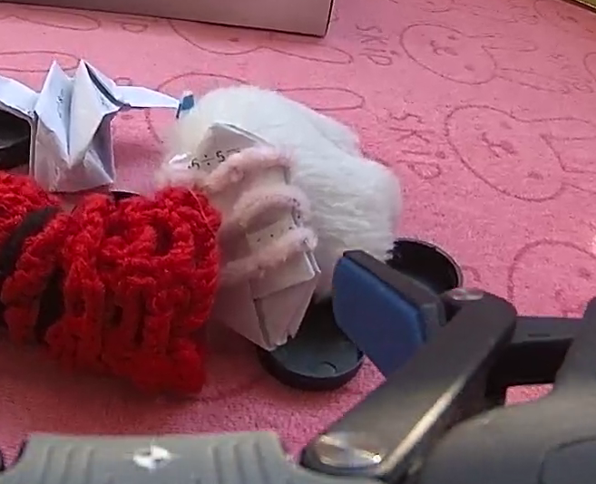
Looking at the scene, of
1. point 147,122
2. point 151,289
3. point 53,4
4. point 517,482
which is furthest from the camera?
point 53,4

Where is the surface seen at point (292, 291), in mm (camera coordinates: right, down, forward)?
(-1, 13, 181)

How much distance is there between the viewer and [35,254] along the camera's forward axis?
154 millimetres

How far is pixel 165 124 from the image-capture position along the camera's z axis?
27.4cm

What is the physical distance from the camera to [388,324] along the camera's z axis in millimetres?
116

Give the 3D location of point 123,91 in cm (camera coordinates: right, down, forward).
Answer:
(-6.4, -5.5, 24.0)

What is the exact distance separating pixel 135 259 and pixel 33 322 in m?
0.03

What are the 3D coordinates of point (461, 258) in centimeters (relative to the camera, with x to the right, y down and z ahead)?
(6.0, 0.8, 24.3)

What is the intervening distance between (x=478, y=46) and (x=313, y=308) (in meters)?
0.26

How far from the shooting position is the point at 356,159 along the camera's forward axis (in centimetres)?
21.5

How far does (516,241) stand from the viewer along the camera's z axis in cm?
25.6

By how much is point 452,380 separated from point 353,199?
12.6cm

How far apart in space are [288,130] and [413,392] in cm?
14.3

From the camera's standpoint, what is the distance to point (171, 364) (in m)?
0.16

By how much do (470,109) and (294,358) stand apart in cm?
19.4

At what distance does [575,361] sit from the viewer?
3.20 inches

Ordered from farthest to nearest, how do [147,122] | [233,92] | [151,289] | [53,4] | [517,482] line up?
[53,4] > [147,122] > [233,92] > [151,289] > [517,482]

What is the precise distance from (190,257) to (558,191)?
19.2 centimetres

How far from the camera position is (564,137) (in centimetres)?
32.8

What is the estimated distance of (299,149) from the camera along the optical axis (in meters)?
0.20

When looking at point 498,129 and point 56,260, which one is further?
point 498,129

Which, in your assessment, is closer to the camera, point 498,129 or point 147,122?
point 147,122

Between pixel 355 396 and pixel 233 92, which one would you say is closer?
pixel 355 396
